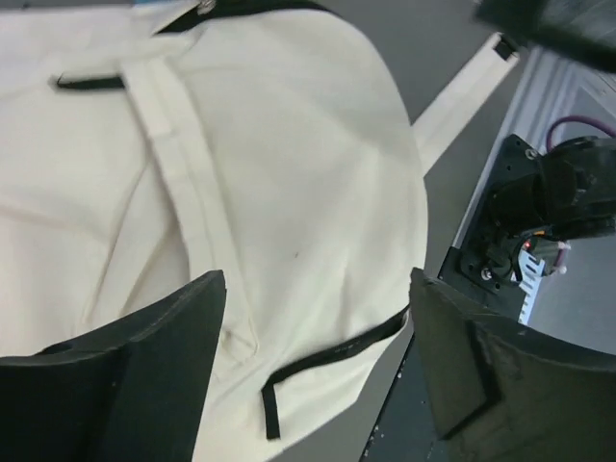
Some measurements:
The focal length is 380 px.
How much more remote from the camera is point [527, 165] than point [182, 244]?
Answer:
190 millimetres
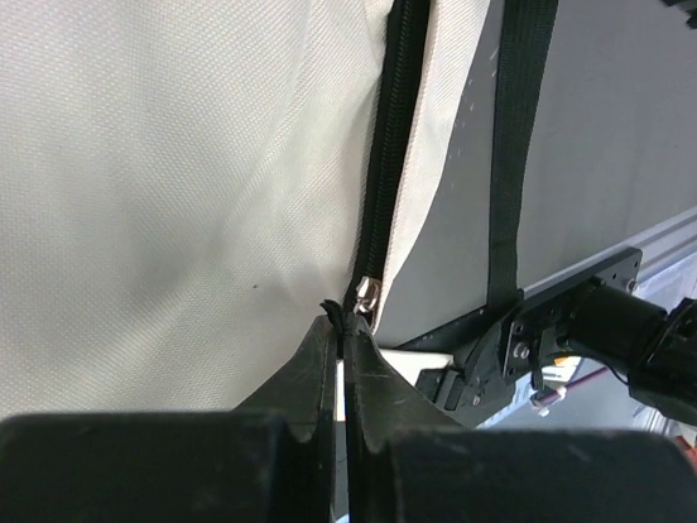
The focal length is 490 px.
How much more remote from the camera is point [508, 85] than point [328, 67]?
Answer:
89 millimetres
